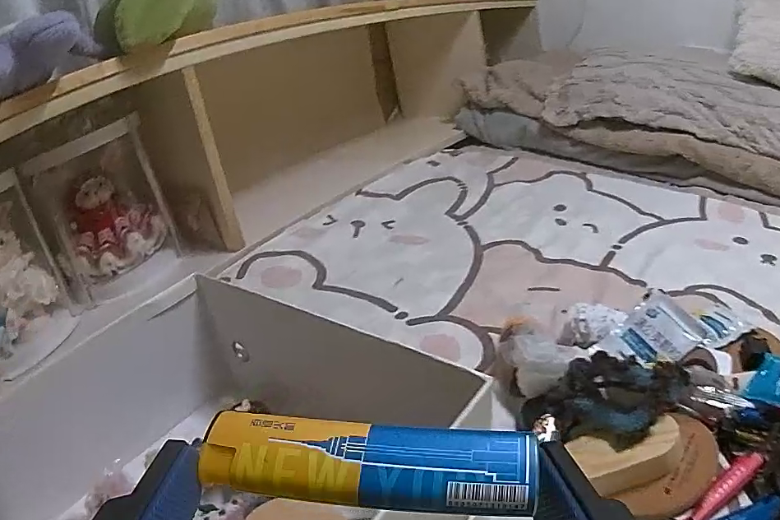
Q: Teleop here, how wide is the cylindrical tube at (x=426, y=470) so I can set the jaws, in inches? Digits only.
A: 0.7
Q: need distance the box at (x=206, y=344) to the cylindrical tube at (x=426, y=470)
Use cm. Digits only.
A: 34.5
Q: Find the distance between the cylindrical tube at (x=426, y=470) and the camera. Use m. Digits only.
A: 0.102
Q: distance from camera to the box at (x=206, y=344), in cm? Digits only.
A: 41.5
